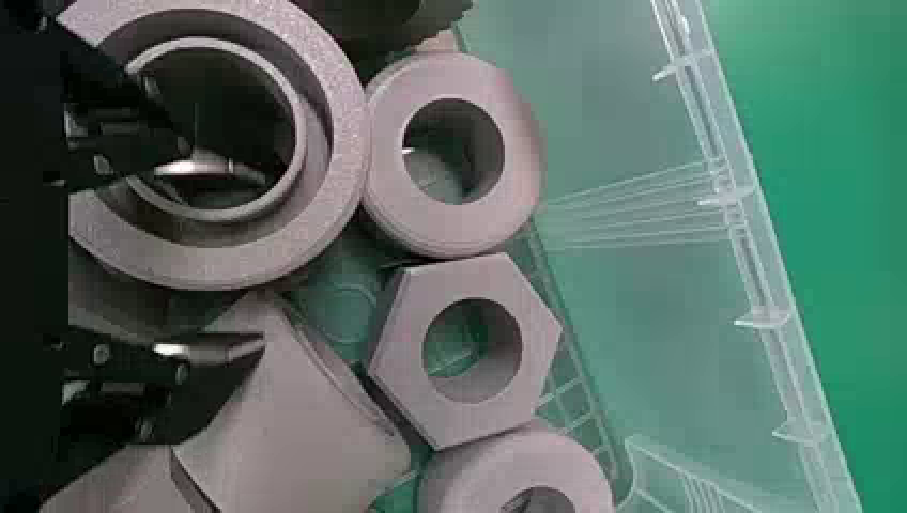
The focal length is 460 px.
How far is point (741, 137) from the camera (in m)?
0.155
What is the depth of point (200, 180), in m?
0.159
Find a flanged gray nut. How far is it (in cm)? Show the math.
Position in the image: (467, 407)
Endpoints: (406, 270), (521, 424)
Size in pixels = √((521 − 406)² + (424 − 270)²) = 192 px
True size ≈ 9.5 cm
Distance from the camera = focal length × true size / size in pixels = 460 × 9.5 / 192 = 22.8 cm
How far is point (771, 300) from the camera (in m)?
0.161
